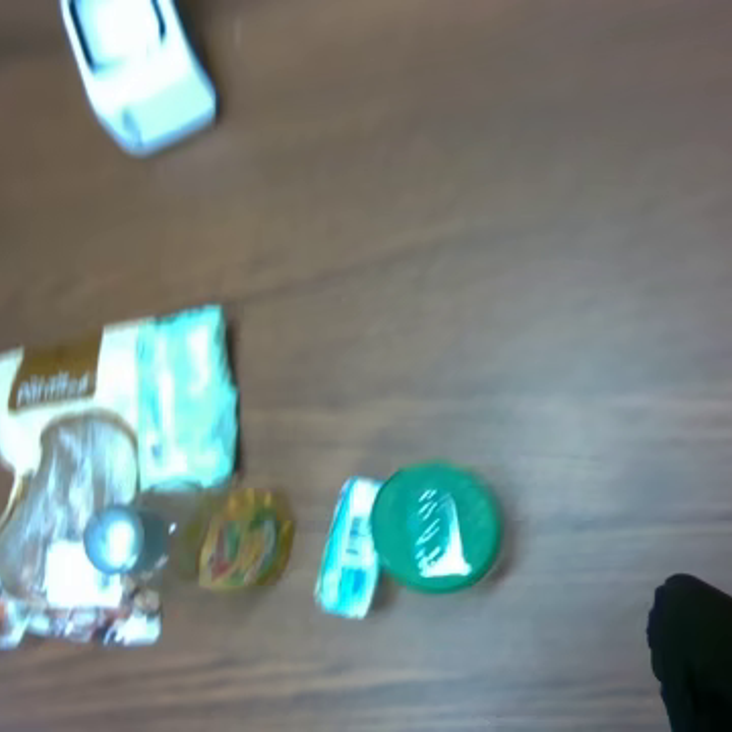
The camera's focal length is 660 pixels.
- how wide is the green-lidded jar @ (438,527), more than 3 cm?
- Yes.
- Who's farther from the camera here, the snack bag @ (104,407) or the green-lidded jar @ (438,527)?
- The snack bag.
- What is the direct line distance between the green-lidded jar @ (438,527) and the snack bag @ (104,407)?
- Roughly 0.27 m.
